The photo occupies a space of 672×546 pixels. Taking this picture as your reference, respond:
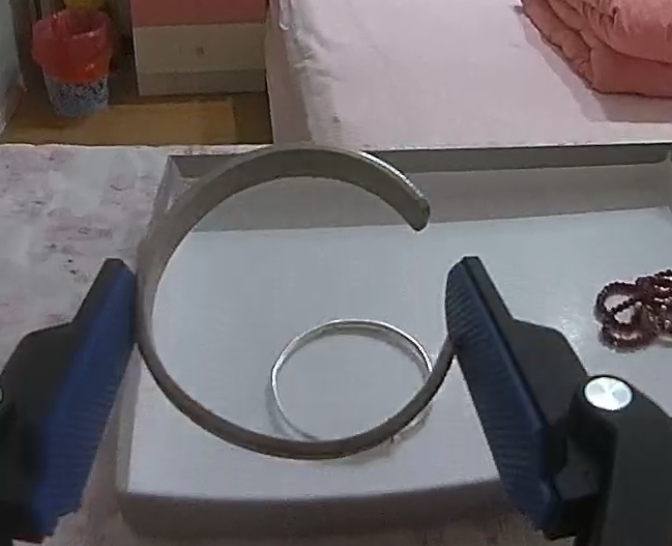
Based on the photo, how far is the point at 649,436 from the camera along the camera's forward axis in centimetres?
7.1

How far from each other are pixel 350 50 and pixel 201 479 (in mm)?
1197

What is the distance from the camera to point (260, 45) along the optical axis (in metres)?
1.907

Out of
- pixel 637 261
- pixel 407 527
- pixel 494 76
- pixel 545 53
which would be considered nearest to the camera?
pixel 407 527

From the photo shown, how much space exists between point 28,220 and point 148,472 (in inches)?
7.40

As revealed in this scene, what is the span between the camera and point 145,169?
1.281ft

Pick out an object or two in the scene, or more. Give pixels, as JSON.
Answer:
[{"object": "open silver cuff", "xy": [193, 237]}]

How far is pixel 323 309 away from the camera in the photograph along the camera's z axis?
309 millimetres

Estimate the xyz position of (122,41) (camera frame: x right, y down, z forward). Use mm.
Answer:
(-728, -763, 1969)

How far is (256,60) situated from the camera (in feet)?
6.359

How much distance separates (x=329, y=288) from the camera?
0.319 meters

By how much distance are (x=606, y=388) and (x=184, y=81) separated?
205.3cm

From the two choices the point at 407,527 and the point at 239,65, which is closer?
the point at 407,527

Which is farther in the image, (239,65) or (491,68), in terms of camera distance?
(239,65)

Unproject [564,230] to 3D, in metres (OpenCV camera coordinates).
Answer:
(0.135, -0.020, 0.361)

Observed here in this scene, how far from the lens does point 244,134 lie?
1852 millimetres

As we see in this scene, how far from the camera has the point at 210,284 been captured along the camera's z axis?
315 mm
